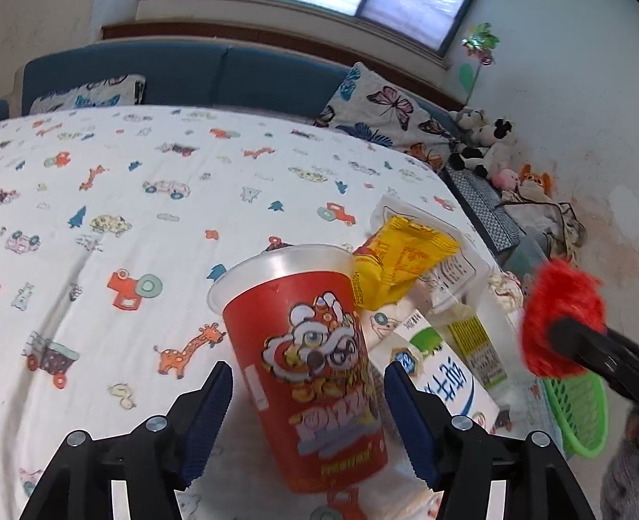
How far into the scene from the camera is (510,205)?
3.226 feet

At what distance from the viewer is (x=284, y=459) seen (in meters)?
0.116

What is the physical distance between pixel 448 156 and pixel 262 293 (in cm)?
136.1

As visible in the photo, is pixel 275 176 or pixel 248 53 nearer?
pixel 275 176

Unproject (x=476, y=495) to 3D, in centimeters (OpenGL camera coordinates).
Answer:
(3.7, -5.2, -4.3)

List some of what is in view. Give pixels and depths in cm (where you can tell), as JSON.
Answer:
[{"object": "red snack cup", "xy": [312, 364], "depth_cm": 12.3}, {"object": "green basket", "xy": [580, 411]}, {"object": "yellow snack bag", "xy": [402, 259], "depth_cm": 20.1}, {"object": "blue sofa", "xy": [193, 78], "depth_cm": 94.6}, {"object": "clear wrapper", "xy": [450, 273]}, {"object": "milk carton", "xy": [445, 383], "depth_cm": 17.1}]

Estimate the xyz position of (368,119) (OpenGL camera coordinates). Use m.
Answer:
(0.199, 0.562, -1.065)

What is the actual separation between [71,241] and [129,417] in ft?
0.552

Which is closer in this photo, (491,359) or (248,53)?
(491,359)

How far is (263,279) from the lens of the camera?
0.449ft

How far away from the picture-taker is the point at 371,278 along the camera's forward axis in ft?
0.625

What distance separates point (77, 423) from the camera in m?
0.109

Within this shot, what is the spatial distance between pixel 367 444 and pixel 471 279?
0.150m

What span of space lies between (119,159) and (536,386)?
575 millimetres

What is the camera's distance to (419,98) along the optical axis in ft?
4.051

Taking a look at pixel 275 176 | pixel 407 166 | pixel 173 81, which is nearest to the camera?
pixel 275 176

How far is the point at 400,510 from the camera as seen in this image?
13.1 cm

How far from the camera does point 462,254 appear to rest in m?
0.204
